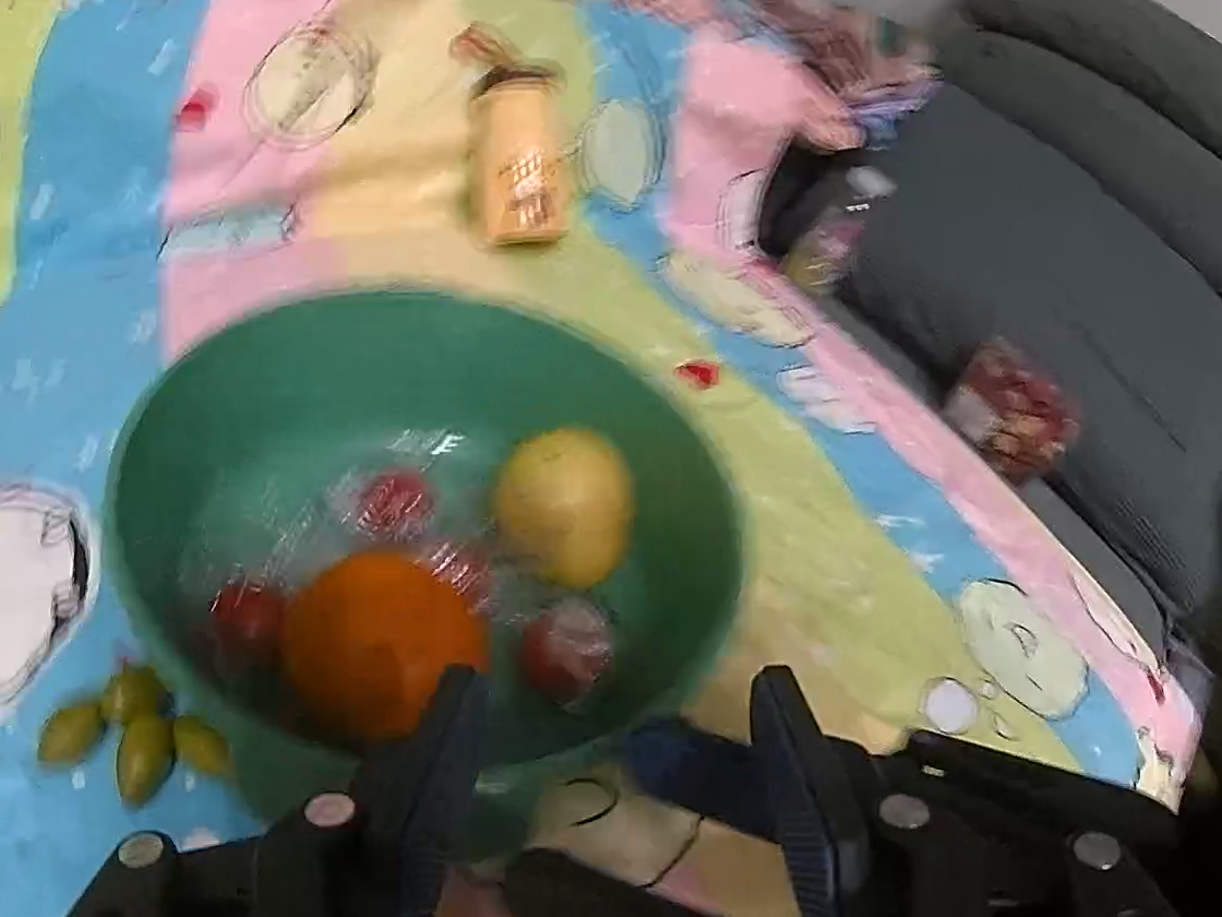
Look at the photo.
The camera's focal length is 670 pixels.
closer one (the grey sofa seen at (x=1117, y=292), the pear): the pear
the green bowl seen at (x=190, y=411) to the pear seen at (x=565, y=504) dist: 14.2 cm
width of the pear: 5.8 cm
